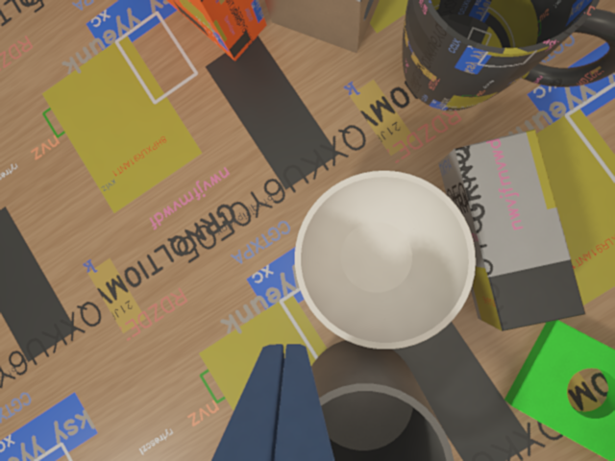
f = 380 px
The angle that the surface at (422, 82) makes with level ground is 84 degrees.
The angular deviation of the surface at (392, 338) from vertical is 10 degrees.
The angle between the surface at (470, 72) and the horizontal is 89 degrees.
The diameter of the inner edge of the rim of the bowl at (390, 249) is 0.083 meters.
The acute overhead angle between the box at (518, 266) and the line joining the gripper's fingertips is 78 degrees.
